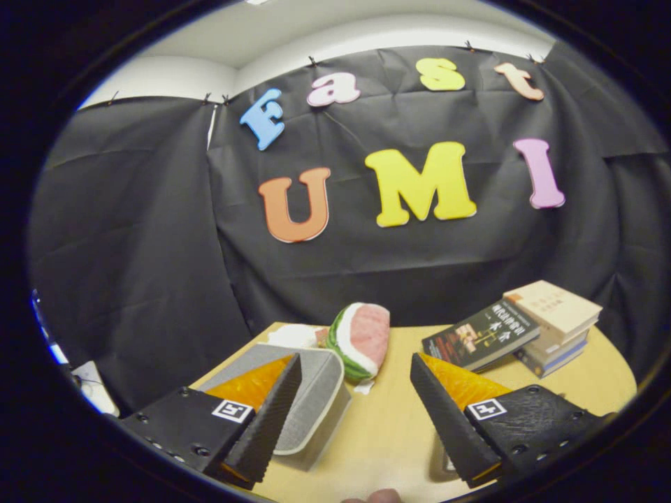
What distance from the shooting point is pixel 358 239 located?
803 mm

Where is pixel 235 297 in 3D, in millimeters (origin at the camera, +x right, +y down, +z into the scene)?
(-508, 260, 1027)

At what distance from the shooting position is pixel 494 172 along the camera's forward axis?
58.4 centimetres

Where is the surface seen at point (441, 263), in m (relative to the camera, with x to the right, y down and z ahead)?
(0.355, 0.044, 0.700)

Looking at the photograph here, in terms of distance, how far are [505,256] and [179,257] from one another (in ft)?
4.256

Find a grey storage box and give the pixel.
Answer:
(314, 397)

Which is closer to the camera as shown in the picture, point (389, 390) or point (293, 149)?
point (389, 390)

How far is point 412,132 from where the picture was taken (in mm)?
663

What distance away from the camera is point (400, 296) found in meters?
0.770

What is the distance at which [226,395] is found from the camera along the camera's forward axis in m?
0.084

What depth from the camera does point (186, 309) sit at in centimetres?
80.6

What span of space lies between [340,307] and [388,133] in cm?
78.4

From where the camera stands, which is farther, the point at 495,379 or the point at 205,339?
the point at 205,339

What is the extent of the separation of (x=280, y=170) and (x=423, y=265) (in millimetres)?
722

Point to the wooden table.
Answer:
(391, 425)

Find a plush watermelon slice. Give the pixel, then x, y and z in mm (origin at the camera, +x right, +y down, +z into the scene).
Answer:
(360, 339), at (52, 231, 476)

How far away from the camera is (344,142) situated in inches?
30.23

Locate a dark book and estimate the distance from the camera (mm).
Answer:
[481,335], 401 mm

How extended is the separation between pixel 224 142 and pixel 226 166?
0.180 m

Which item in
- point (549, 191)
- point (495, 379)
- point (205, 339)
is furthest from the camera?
point (205, 339)

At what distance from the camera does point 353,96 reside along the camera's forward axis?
2.307 feet
